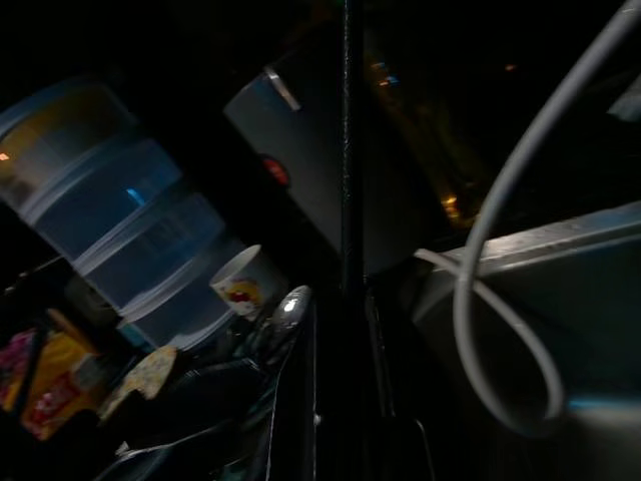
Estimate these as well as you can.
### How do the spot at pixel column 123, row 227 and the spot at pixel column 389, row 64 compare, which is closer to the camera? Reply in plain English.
Between the spot at pixel column 123, row 227 and the spot at pixel column 389, row 64, the one closer to the camera is the spot at pixel column 389, row 64.

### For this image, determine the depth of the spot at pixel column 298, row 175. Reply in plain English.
Seen from the camera, the spot at pixel column 298, row 175 lies at a depth of 16.3 inches.

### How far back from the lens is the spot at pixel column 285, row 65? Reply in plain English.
The spot at pixel column 285, row 65 appears at a camera distance of 14.0 inches.

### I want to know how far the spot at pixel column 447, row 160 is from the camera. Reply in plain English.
The estimated depth of the spot at pixel column 447, row 160 from the camera is 15.2 inches.

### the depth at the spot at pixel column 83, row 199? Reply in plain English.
From the viewpoint of this photo, the spot at pixel column 83, row 199 is 21.7 inches away.

